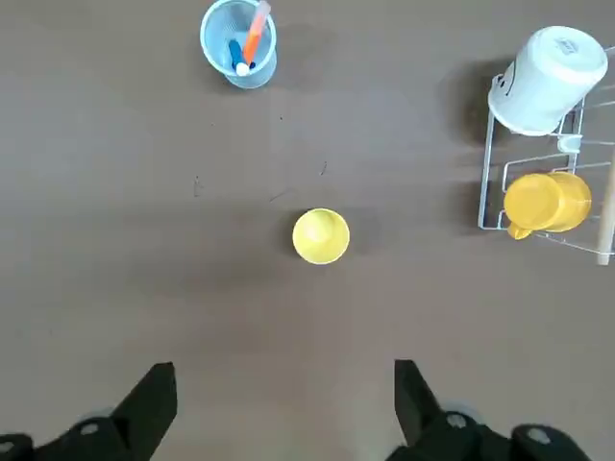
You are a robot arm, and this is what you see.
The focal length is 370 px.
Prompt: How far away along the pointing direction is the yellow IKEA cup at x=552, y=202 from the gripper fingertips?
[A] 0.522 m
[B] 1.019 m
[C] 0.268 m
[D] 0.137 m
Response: [C] 0.268 m

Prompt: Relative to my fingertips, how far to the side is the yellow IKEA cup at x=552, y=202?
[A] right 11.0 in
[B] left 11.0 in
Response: [A] right 11.0 in

